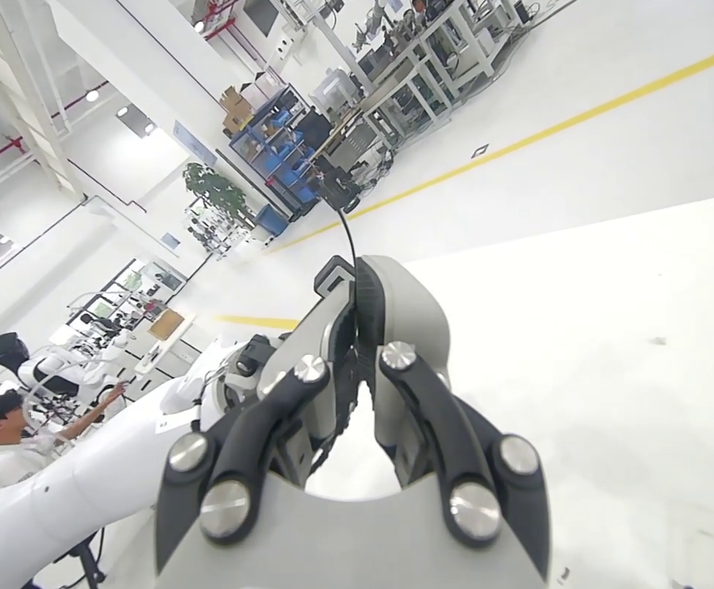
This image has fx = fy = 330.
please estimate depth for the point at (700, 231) 0.34 m
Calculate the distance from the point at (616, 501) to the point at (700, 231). 0.28 m
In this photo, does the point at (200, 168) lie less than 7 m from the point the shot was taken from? yes
